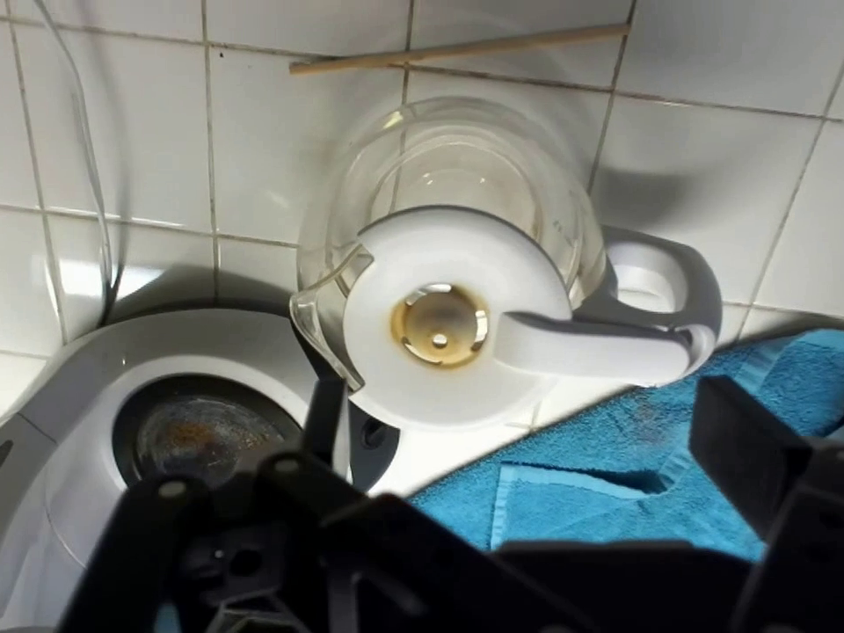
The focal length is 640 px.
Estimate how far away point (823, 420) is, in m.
0.42
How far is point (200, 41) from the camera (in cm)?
35.8
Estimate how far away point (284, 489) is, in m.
0.11
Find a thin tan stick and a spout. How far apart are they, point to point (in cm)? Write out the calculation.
Thin tan stick: pixel (458, 52), depth ≈ 34.1 cm
Spout: pixel (327, 330), depth ≈ 27.9 cm
Difference in the image plane ≈ 15.9 cm
Depth difference = 34.1 − 27.9 = 6.2 cm
Straight-line distance = √(difference in the image plane² + depth difference²) = √(15.9² + 6.2²) = 17.1 cm
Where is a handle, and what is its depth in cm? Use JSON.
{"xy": [700, 285], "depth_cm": 30.3}
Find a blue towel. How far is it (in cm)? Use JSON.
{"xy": [609, 440], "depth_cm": 44.4}
